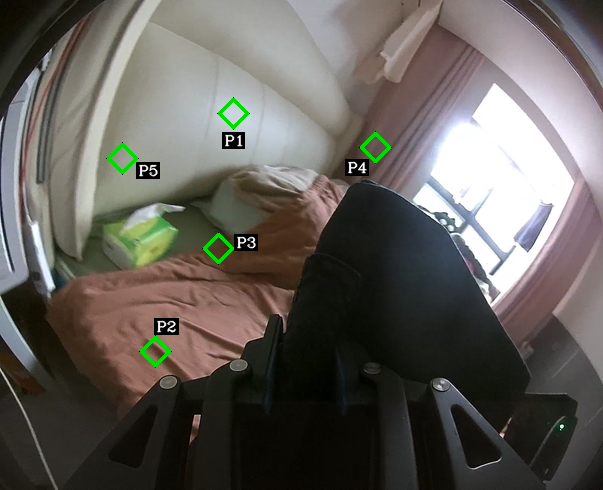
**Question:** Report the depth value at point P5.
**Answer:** 282 mm

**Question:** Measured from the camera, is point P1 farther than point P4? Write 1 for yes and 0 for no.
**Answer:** 0

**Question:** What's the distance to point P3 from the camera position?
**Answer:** 486 mm

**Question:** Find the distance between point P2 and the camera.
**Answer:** 252 mm

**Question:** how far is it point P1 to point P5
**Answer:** 290 mm

